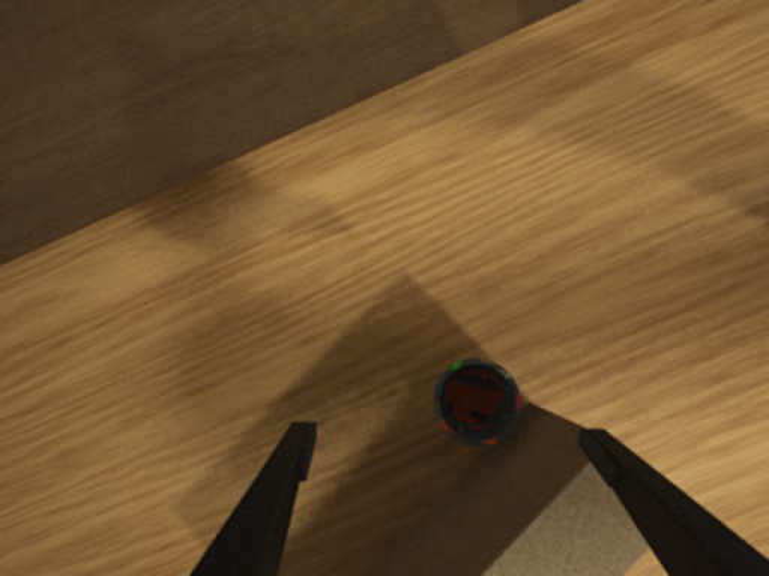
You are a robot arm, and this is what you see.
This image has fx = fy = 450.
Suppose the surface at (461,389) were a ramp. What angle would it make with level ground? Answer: Around 1°.
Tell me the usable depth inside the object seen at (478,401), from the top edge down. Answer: Around 0.06m.
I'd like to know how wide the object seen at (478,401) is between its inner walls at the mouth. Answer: Around 0.05m.
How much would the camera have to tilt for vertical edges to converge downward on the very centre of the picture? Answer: Around 12°.
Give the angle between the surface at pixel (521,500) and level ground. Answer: Around 90°.
